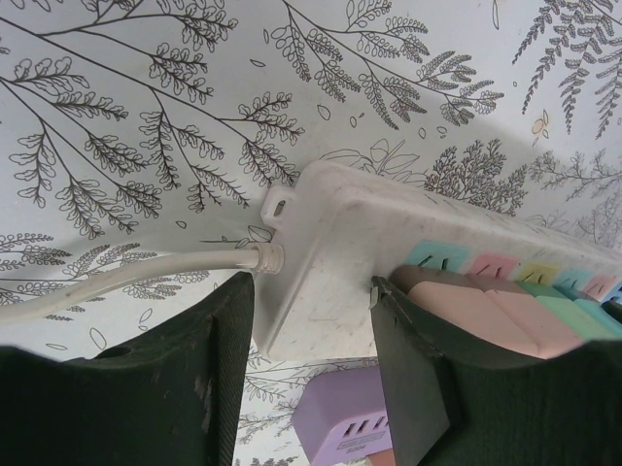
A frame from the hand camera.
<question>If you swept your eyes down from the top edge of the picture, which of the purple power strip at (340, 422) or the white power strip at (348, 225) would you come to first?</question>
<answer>The white power strip</answer>
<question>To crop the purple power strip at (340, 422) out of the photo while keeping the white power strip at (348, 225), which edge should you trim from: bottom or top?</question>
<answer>Bottom</answer>
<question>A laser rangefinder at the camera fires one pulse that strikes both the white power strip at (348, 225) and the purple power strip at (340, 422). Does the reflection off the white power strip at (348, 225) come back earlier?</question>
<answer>Yes</answer>
